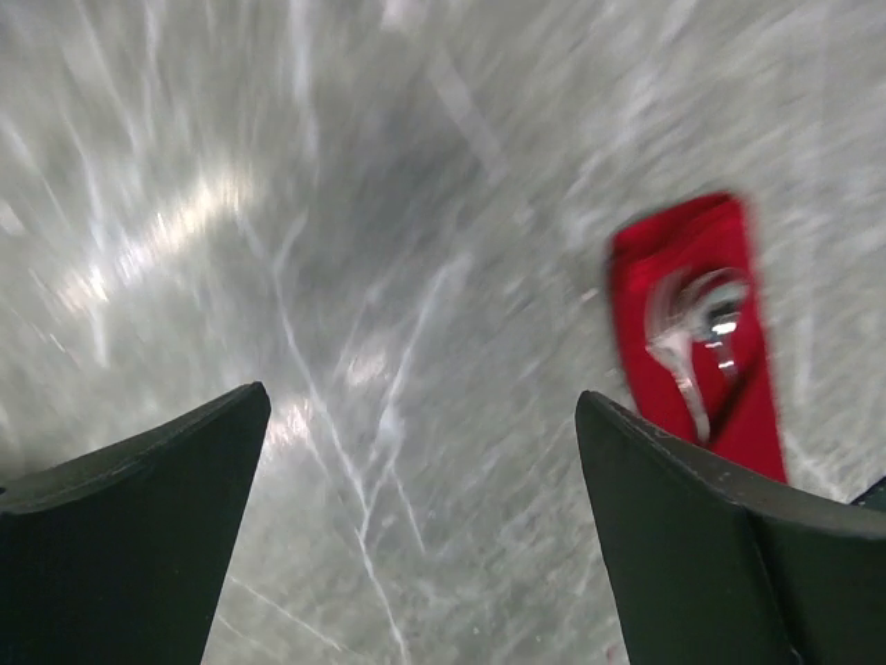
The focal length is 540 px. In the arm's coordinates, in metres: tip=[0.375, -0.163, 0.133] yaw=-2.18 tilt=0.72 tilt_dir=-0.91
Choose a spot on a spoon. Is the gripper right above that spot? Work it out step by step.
Spoon: at (712, 298)
Spot straight below the gripper: (369, 326)
Error right in the picture ≈ 0.177 m
Error up in the picture ≈ 0.012 m
Picture right, in the arm's axes = (cos(yaw), sin(yaw)) = (cos(-2.18), sin(-2.18)) = (-0.572, -0.820)
Picture up, in the arm's axes = (-sin(yaw), cos(yaw)) = (0.820, -0.572)
Move = error right · picture right + error up · picture up = 0.177 · (-0.572, -0.820) + 0.012 · (0.820, -0.572) = (-0.091, -0.152) m
New position = tip + move = (0.375, -0.163) + (-0.091, -0.152) = (0.284, -0.315) m
Distance to move = √((-0.091)² + (-0.152)²) = 0.177 m
Lined up (within 0.02 m)? 0.177 ≥ 0.02, so no
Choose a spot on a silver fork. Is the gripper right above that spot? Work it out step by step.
Silver fork: at (669, 338)
Spot straight below the gripper: (369, 326)
Error right in the picture ≈ 0.156 m
Error up in the picture ≈ -0.010 m
Picture right, in the arm's axes = (cos(yaw), sin(yaw)) = (cos(-2.18), sin(-2.18)) = (-0.572, -0.820)
Picture up, in the arm's axes = (-sin(yaw), cos(yaw)) = (0.820, -0.572)
Move = error right · picture right + error up · picture up = 0.156 · (-0.572, -0.820) + (-0.010) · (0.820, -0.572) = (-0.097, -0.122) m
New position = tip + move = (0.375, -0.163) + (-0.097, -0.122) = (0.278, -0.285) m
Distance to move = √((-0.097)² + (-0.122)²) = 0.156 m
Lined up (within 0.02 m)? 0.156 ≥ 0.02, so no
